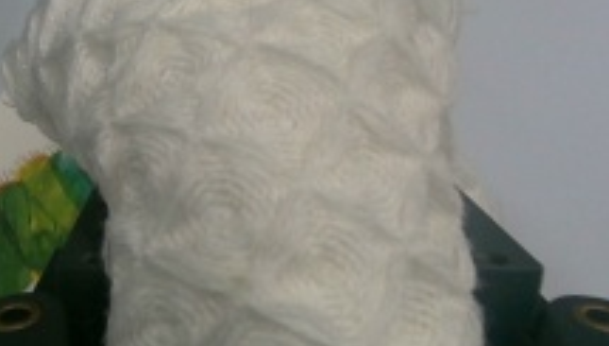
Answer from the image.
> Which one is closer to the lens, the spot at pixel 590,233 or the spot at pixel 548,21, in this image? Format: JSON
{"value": "spot at pixel 590,233"}
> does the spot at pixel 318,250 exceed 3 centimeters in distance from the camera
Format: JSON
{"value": true}
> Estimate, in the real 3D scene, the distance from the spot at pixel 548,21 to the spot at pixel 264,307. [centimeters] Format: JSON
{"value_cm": 25.9}
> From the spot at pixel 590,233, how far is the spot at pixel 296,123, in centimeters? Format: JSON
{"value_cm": 18.9}
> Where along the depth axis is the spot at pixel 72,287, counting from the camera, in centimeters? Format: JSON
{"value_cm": 7.3}
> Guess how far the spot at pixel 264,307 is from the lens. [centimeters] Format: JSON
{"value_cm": 6.1}
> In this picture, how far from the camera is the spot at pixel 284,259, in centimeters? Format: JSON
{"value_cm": 6.3}
